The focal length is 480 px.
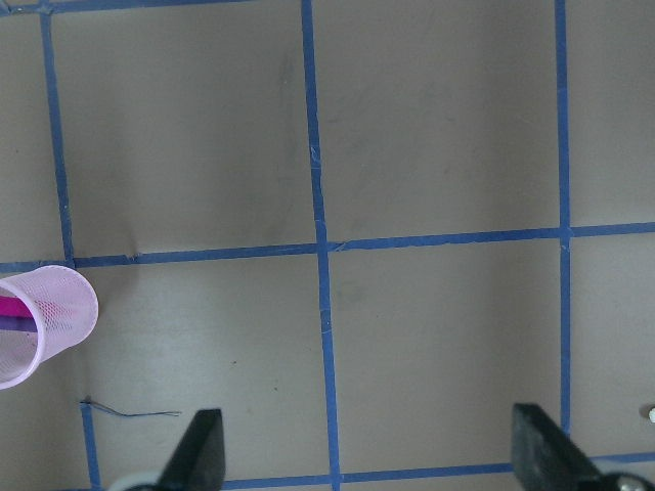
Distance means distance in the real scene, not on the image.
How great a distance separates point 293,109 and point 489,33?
0.648 feet

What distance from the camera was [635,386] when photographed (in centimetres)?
48.3

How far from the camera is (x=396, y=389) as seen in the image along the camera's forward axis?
481mm

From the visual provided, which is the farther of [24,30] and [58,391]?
[58,391]

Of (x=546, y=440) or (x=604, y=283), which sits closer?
(x=546, y=440)

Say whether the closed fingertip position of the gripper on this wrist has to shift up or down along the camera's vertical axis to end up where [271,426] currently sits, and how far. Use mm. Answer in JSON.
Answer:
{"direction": "down", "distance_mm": 126}

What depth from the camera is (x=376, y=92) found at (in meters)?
0.450

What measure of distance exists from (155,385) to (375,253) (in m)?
0.257

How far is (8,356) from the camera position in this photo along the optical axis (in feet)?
1.380

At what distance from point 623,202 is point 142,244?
47.1 centimetres

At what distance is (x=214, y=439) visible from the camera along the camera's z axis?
0.134 metres

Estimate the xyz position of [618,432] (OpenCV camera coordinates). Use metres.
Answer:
(0.298, 0.193, 0.489)

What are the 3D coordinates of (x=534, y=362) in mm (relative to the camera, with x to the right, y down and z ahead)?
(207, 118, 480)

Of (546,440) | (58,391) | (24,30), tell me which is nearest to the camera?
(546,440)

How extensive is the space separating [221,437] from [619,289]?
460mm

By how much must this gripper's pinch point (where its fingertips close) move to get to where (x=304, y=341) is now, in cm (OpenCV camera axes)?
(-3.7, 3.8, 31.5)

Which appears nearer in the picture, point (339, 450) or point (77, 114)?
point (77, 114)

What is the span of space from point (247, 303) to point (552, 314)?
304 mm

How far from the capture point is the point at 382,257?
467mm

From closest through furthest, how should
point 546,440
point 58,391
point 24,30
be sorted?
point 546,440
point 24,30
point 58,391

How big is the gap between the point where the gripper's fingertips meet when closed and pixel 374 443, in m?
0.359

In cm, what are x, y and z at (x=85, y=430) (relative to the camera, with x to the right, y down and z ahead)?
(-24.8, 18.8, 48.3)

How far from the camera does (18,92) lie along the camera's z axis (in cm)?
44.8

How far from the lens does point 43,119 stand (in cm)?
45.0

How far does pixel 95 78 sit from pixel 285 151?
0.190 m

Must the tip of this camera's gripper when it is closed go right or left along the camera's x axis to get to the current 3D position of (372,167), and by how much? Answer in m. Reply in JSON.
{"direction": "right", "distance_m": 0.029}

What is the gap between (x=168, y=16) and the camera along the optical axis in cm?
44.1
